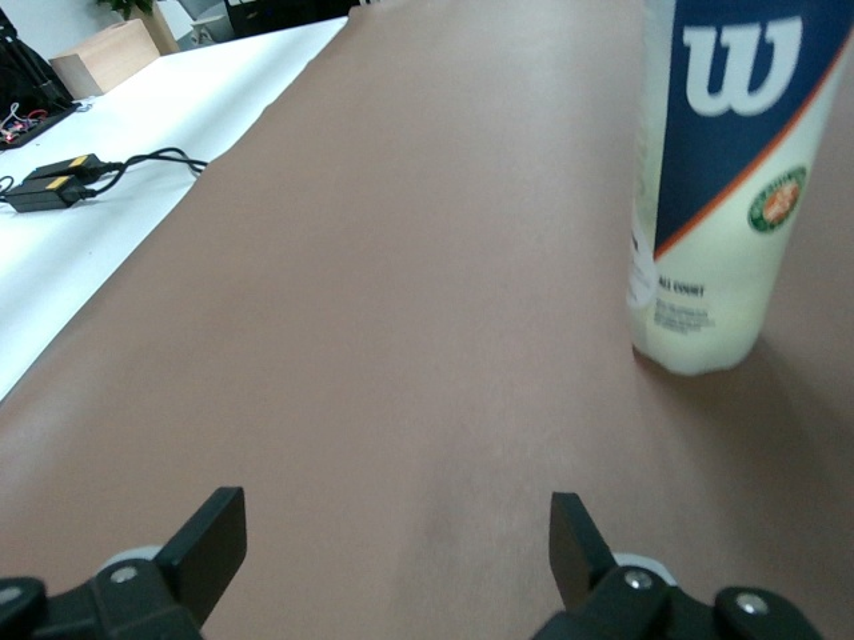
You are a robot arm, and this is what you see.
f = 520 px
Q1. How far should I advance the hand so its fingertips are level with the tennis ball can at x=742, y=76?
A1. about 32 millimeters

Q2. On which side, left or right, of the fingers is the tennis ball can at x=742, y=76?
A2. right

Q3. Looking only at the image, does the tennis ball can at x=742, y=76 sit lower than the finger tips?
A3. no

